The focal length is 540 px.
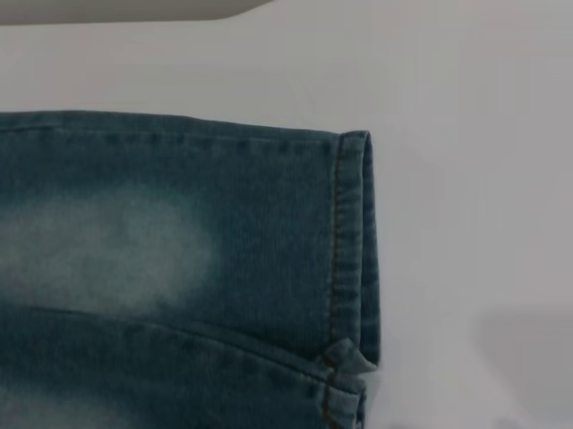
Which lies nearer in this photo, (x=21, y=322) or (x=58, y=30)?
(x=21, y=322)

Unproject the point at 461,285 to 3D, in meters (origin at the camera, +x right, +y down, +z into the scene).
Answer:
(0.089, 0.037, 0.289)

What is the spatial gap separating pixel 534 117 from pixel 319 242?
0.531ft

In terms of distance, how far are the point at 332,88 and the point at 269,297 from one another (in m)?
0.162

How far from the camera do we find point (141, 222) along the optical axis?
1.073 feet

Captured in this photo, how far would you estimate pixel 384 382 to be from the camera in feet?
0.874

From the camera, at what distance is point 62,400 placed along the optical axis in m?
0.271

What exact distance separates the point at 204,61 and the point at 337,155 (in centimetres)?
13.8

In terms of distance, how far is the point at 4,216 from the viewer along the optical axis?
340mm

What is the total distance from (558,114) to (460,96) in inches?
2.38

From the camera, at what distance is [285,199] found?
32.5cm

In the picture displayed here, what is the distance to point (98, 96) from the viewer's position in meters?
0.397

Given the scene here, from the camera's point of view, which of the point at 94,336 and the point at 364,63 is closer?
the point at 94,336

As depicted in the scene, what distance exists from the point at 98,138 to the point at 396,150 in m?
0.197

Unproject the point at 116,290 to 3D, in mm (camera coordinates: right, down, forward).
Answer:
(-98, 42, 305)

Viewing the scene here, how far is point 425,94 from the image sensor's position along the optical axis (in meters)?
0.364

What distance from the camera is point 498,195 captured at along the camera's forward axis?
1.038 feet

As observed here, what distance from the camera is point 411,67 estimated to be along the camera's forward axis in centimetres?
37.9

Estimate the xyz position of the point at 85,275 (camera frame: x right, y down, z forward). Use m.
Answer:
(-0.118, 0.034, 0.312)

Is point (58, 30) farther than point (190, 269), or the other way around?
point (58, 30)
